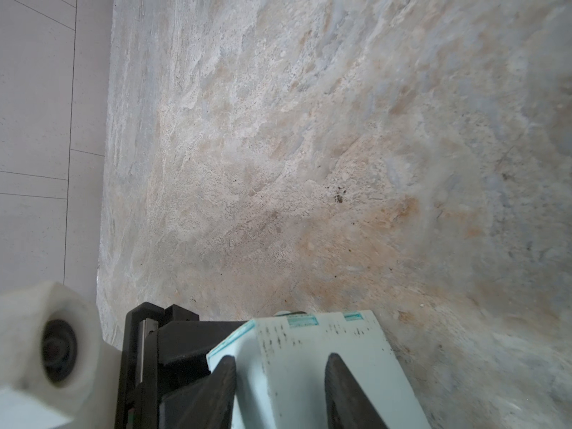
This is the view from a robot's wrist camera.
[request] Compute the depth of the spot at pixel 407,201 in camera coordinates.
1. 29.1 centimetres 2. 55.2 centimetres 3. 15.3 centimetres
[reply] 3.
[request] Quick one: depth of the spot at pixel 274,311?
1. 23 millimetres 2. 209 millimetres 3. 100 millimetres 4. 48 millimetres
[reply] 2.
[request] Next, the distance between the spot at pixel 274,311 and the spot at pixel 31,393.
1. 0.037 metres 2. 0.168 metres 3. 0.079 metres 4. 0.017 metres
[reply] 2.
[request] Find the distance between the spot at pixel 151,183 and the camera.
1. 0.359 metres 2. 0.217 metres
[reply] 1.
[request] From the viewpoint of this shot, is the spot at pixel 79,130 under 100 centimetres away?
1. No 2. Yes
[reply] 2.
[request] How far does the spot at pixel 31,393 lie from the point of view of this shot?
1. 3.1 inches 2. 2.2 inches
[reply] 2.
